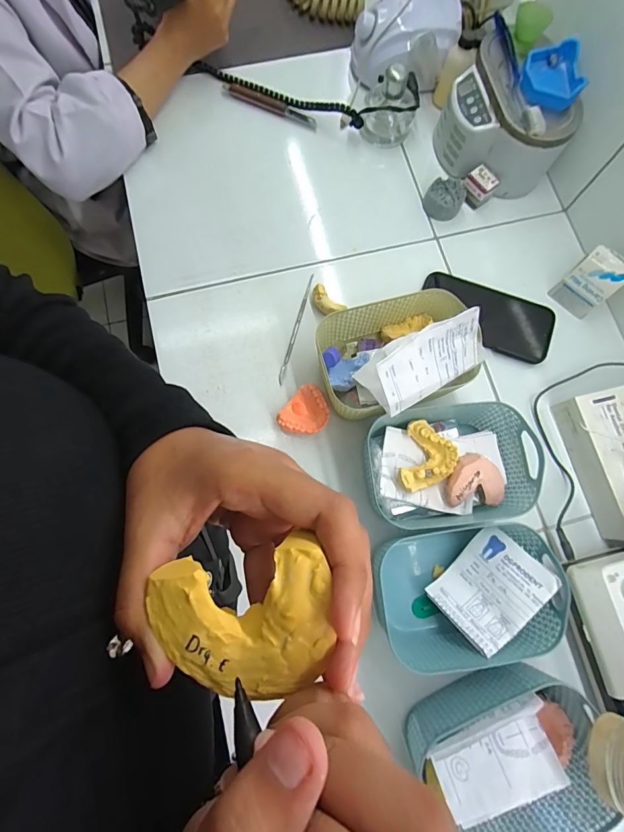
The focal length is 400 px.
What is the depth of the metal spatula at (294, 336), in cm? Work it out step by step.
Opposite edges: (312, 273), (279, 385)
Real size across the line of sight ≈ 14.8 cm
Size in the image = √((312 - 279)² + (385 - 273)²) = 117 px
Depth = focal length · real size / size in the image = 400 · 14.8 / 117 = 50.6 cm
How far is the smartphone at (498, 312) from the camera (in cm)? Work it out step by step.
Opposite edges: (422, 288), (553, 332)
Real size across the line of sight ≈ 17.9 cm
Size in the image = √((553 - 422)² + (332 - 288)²) = 138 px
Depth = focal length · real size / size in the image = 400 · 17.9 / 138 = 51.9 cm
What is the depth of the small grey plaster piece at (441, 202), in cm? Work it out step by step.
Opposite edges: (442, 177), (442, 221)
Real size across the line of sight ≈ 6.1 cm
Size in the image = 221 - 177 = 44 px
Depth = focal length · real size / size in the image = 400 · 6.1 / 44 = 55.5 cm
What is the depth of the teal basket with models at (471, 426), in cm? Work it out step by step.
Opposite edges: (364, 466), (545, 466)
Real size across the line of sight ≈ 19.7 cm
Size in the image = 545 - 364 = 181 px
Depth = focal length · real size / size in the image = 400 · 19.7 / 181 = 43.5 cm
